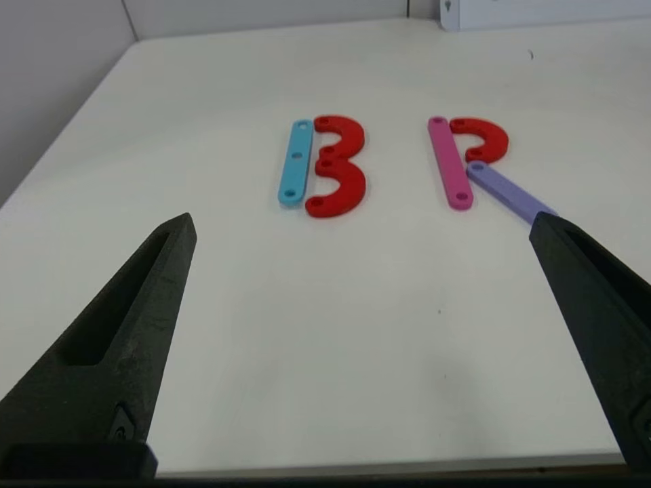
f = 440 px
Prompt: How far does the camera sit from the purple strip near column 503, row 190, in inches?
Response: The depth is 12.7 inches.

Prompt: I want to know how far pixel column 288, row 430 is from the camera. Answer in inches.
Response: Roughly 8.7 inches from the viewpoint.

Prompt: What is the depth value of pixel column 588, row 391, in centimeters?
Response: It's roughly 21.9 centimeters from the lens.

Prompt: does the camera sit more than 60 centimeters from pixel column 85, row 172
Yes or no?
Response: No.

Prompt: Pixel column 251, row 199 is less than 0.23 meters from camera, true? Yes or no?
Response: No.

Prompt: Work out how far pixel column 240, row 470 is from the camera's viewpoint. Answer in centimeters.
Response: Pixel column 240, row 470 sits about 21.0 centimeters away.

